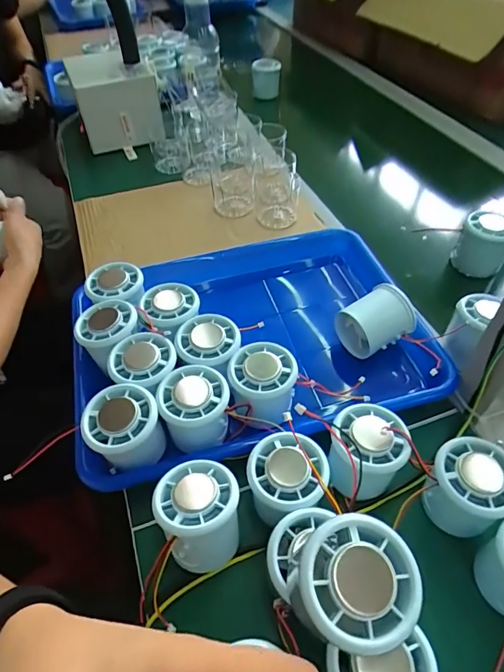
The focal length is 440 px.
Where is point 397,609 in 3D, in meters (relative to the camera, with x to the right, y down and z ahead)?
(0.067, 0.127, 0.202)

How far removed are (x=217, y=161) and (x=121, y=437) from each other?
52.6 centimetres

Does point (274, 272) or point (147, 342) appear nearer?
point (147, 342)

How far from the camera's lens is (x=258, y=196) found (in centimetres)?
62.4

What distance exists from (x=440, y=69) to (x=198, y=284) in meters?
0.668

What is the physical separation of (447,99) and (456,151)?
44.3 centimetres

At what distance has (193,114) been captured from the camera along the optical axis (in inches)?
31.12

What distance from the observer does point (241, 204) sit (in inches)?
24.87

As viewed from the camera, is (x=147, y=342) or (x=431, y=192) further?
(x=431, y=192)

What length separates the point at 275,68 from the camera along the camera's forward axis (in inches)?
32.97

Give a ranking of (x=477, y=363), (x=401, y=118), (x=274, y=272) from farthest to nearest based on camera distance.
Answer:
(x=401, y=118), (x=274, y=272), (x=477, y=363)

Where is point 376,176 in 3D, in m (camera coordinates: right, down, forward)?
(0.372, -0.474, 1.299)

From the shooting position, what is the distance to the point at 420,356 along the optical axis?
0.418 m

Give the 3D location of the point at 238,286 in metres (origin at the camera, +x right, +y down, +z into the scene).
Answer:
(-0.016, -0.060, 0.525)

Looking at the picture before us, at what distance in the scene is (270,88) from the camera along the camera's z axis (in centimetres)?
89.8

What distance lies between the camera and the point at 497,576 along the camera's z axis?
30.1 centimetres

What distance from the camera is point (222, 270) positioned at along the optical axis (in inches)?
19.87

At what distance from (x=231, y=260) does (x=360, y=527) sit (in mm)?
344

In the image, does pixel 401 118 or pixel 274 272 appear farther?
pixel 401 118

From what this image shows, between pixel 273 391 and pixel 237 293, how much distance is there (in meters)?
0.206

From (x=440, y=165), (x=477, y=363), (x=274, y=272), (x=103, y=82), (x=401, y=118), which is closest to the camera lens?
(x=477, y=363)

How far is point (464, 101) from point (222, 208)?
0.554 meters

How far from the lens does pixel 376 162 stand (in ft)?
4.112
